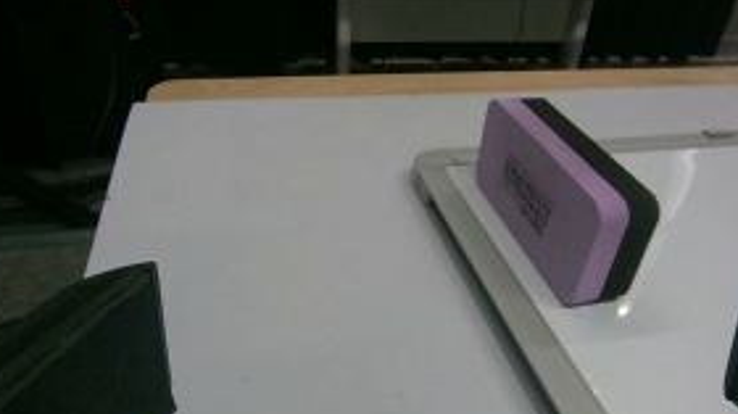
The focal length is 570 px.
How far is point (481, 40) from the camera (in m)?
1.793
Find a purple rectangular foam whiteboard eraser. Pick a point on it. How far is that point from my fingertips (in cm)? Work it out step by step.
Where the fingertips would meet: pixel (441, 302), depth ≈ 11.4 cm
Purple rectangular foam whiteboard eraser: pixel (575, 209), depth ≈ 22.6 cm
Forward = object depth - fingertip depth = 22.6 - 11.4 = 11.2 cm
Right of the fingertips ≈ 6.3 cm
Down from the fingertips ≈ -2.9 cm
Total distance = sqrt(forward^2 + right^2 + down^2) = sqrt(11.2^2 + 6.3^2 + (-2.9)^2) = 13.2 cm
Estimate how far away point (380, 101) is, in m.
0.425
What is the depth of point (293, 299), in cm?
25.1
